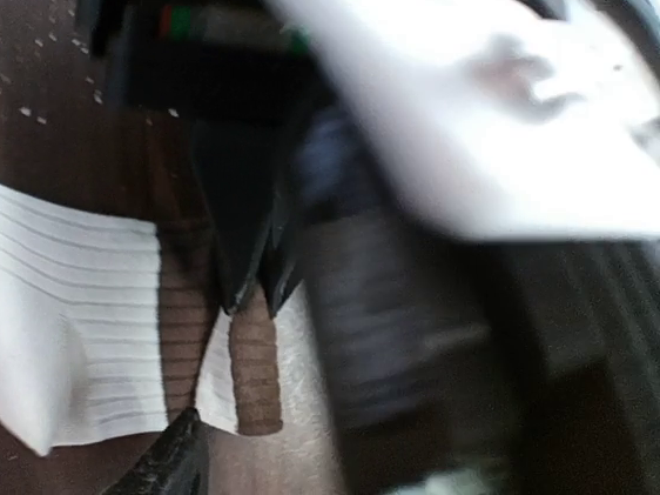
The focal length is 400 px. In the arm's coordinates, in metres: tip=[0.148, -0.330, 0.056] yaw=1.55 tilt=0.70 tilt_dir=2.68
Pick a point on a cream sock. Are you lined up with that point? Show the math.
Cream sock: at (38, 319)
Where the gripper would land if lowered straight down: (256, 392)
Gap right in the image ≈ -0.080 m
Gap up in the image ≈ 0.023 m
Image right, in the arm's axes = (cos(yaw), sin(yaw)) = (cos(1.55), sin(1.55)) = (0.021, 1.000)
Image up, in the arm's axes = (-sin(yaw), cos(yaw)) = (-1.000, 0.021)
Move = gap right × image right + gap up × image up = -0.080 × (0.021, 1.000) + 0.023 × (-1.000, 0.021) = (-0.025, -0.080) m
New position = tip + move = (0.148, -0.330) + (-0.025, -0.080) = (0.123, -0.410) m
Distance to move = √((-0.025)² + (-0.080)²) = 0.084 m
Lined up (within 0.02 m)? 0.084 ≥ 0.02, so no
